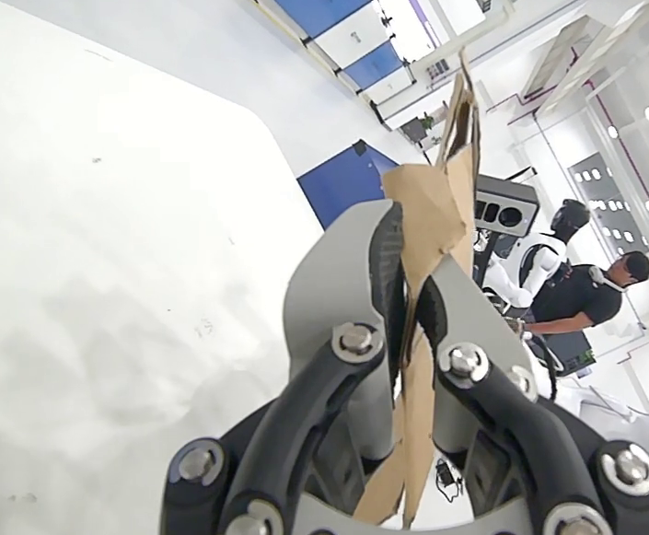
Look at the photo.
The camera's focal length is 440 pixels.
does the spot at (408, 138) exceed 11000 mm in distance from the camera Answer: no
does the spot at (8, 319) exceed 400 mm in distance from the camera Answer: no
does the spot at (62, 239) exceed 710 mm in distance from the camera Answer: no
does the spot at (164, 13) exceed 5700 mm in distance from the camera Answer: no
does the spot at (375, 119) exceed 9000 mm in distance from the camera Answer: no
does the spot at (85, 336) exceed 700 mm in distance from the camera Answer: no
